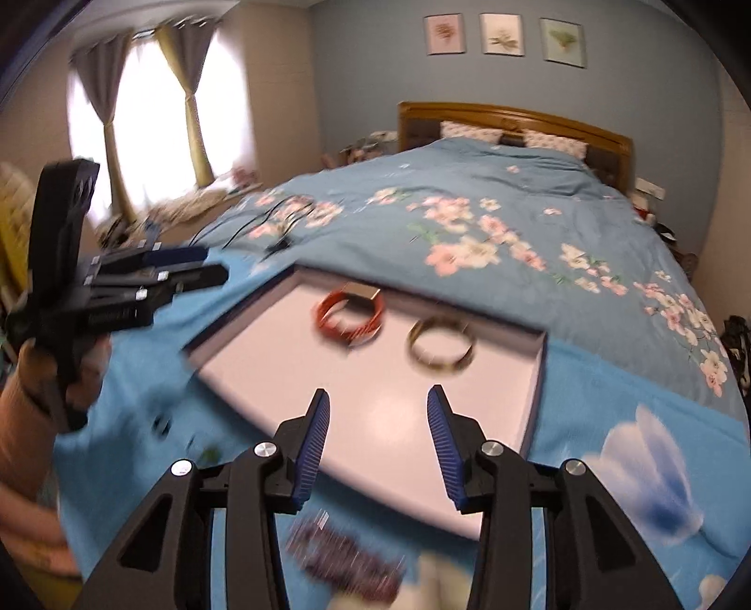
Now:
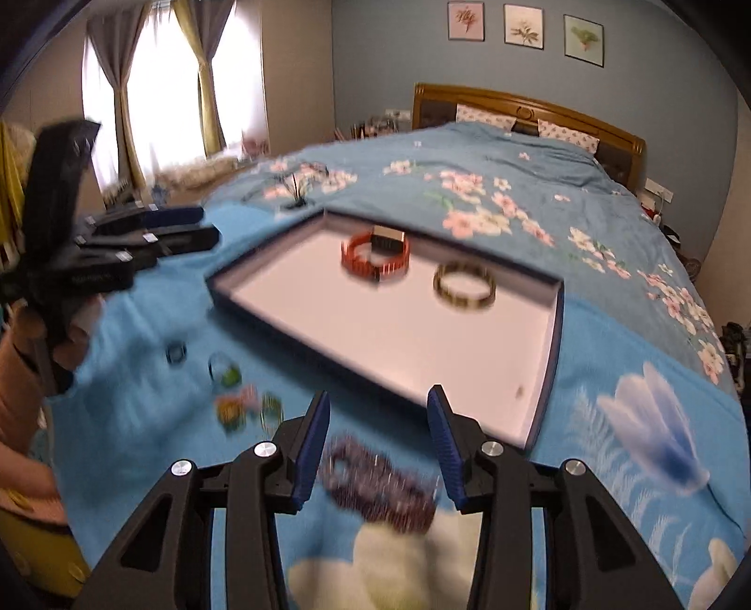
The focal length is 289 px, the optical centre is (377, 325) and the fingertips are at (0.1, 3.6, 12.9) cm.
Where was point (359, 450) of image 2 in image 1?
[328, 530]
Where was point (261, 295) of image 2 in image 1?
[234, 369]
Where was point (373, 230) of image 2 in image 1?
[345, 288]
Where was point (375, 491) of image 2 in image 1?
[343, 568]
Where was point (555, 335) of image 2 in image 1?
[537, 394]
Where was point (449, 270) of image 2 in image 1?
[425, 326]
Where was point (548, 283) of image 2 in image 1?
[532, 334]
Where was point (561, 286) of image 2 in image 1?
[545, 336]
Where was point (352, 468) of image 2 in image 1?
[322, 547]
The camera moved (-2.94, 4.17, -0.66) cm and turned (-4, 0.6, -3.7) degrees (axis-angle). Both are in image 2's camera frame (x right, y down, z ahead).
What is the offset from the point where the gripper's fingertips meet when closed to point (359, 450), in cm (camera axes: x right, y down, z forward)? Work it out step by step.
Same point in image 1: (328, 530)
Lens distortion: too large to triangulate
Depth by eye ≈ 15.9 cm
Right of the camera ≈ -1.0 cm
Down from the camera ≈ 7.4 cm
From the fingertips = (right, down, depth) - fingertips = (-1.0, 7.4, 15.9) - (0.1, 3.6, 12.9) = (-1.1, 3.8, 3.0) cm
Would closing now pinch that exact spot? no
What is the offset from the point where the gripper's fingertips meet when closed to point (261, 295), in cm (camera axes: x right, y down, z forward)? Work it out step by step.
Same point in image 1: (234, 369)
Lens distortion: too large to triangulate
Depth by eye ≈ 26.8 cm
Right of the camera ≈ -11.4 cm
Down from the camera ≈ -2.9 cm
From the fingertips = (right, down, depth) - fingertips = (-11.4, -2.9, 26.8) - (0.1, 3.6, 12.9) = (-11.5, -6.5, 13.9) cm
Would closing now pinch that exact spot? no
